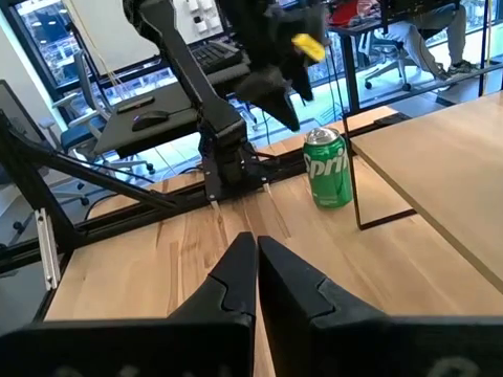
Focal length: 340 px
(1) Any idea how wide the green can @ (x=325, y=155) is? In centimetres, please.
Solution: 6.2
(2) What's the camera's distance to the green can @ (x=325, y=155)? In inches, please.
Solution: 19.6
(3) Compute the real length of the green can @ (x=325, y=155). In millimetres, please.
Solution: 129
